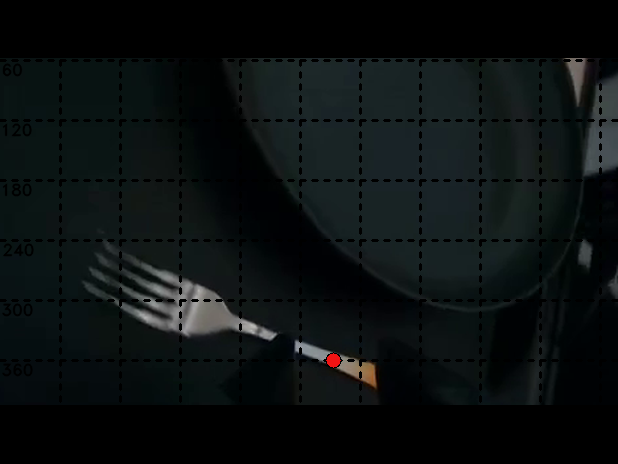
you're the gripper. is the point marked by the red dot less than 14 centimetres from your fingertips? Yep.
